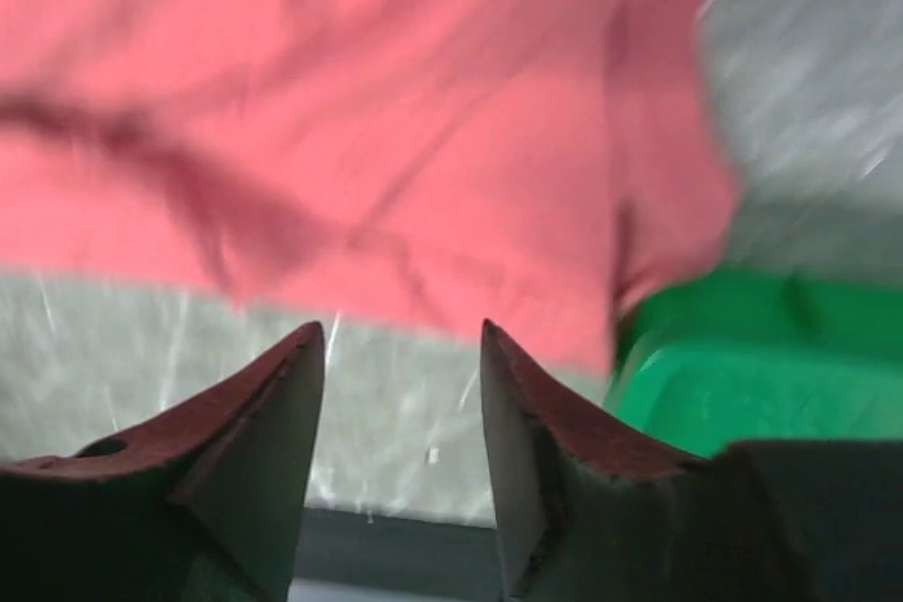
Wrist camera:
How close are the fingertips to the cloth at (406, 110), distance-wise?
(A) 2.5 inches
(B) 4.2 inches
(B) 4.2 inches
How close are the fingertips to the green tray at (733, 355), distance-wise?
(A) 4.6 inches
(B) 2.7 inches
(A) 4.6 inches
